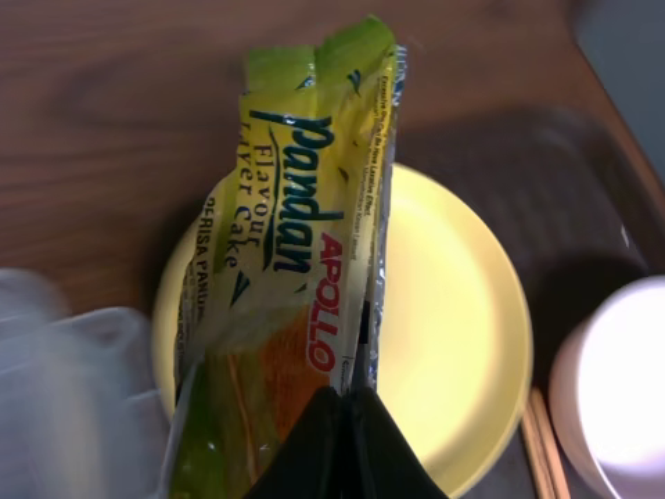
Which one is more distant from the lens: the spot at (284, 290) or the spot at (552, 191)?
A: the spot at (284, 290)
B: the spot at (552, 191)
B
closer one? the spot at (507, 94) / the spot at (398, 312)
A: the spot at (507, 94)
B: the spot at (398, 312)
B
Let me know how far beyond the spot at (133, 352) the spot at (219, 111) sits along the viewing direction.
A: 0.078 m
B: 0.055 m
B
